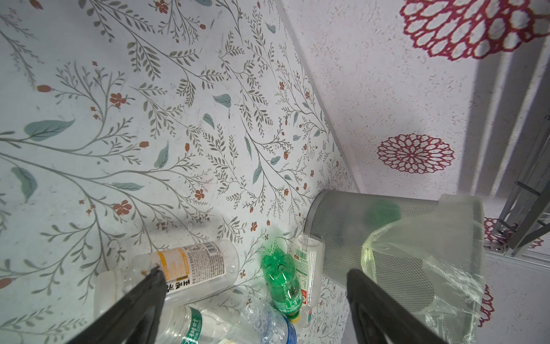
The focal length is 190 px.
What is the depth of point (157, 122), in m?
0.226
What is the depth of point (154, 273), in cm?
8.9
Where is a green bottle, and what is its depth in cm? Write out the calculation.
Location: (278, 264)
Opposite edges: (269, 290), (298, 281)
Size in pixels = sqrt((298 - 269)^2 + (290 - 281)^2) = 30 px
True size: about 5.5 cm
Depth = focal length * true size / size in pixels = 190 * 5.5 / 30 = 34.8 cm
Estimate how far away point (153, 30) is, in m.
0.216
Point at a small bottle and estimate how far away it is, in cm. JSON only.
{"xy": [199, 268], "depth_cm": 22.1}
